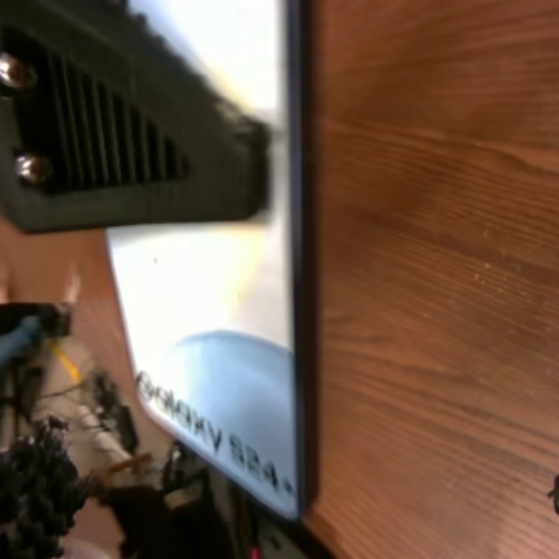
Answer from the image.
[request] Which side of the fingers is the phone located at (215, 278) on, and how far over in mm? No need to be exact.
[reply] 26mm left
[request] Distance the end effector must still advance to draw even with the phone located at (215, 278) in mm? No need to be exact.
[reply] 30mm
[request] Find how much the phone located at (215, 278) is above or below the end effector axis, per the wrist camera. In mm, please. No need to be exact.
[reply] 24mm up
